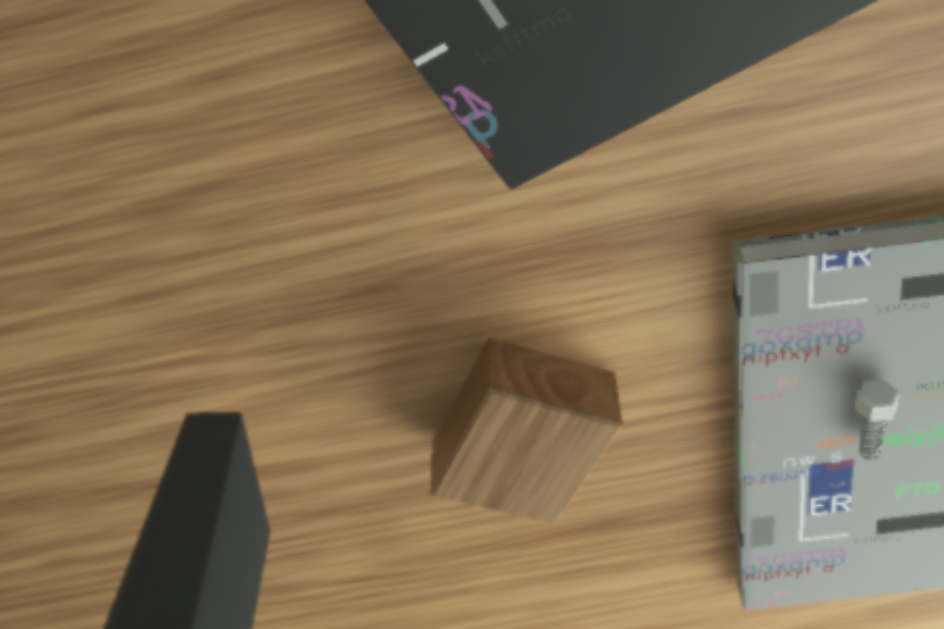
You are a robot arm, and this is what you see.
Prompt: How far forward must the end effector still travel before its fingertips come level with the bolt near <875, 410>?
A. 0.074 m B. 0.270 m C. 0.176 m D. 0.114 m
Response: C.

Prompt: The block near <524, 431> — depth?
A. 0.376 m B. 1.256 m C. 0.687 m D. 0.206 m
Response: A.

Prompt: What distance lies between point <58, 193> and the tips of the gripper?
A. 0.271 m B. 2.499 m C. 0.569 m D. 1.192 m
Response: A.

